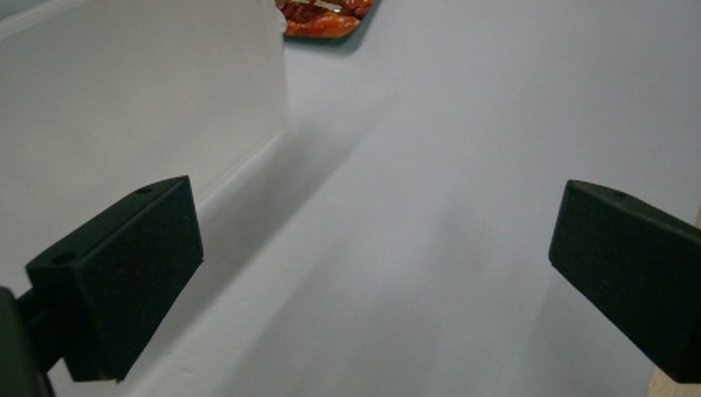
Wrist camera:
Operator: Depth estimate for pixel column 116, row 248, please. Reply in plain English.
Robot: Approximately 61 millimetres.
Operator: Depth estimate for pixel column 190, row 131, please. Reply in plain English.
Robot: Approximately 129 millimetres.
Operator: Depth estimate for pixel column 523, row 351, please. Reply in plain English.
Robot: Approximately 119 millimetres.
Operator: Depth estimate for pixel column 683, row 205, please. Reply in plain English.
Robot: Approximately 150 millimetres.
